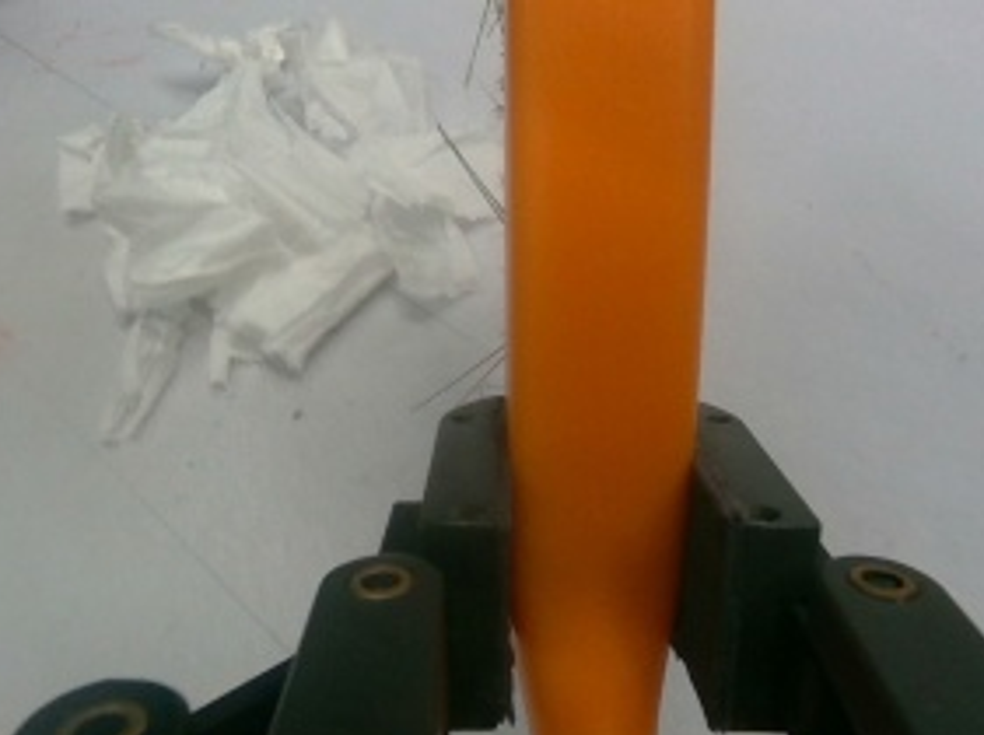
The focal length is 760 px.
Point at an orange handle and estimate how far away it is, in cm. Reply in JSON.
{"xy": [607, 57], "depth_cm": 7.7}
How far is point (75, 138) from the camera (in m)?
0.28
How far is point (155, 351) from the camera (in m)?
0.23
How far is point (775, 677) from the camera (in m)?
0.08
